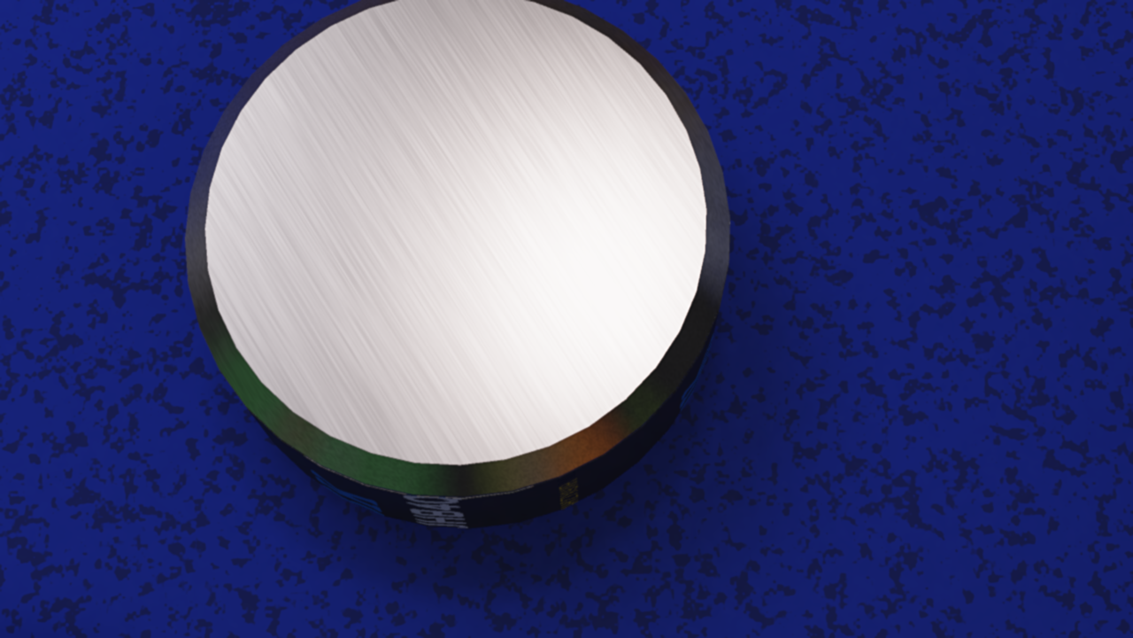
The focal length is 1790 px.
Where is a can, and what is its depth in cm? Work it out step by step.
Location: (460, 254)
Edge pixels: (187, 264), (728, 264)
Span in the image = 728 - 187 = 541 px
Real span ~ 8.4 cm
Distance from the camera = focal length * real span / span in the image = 1790 * 8.4 / 541 = 27.8 cm
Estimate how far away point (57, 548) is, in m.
0.296
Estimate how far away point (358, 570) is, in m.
0.294
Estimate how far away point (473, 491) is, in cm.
26.6
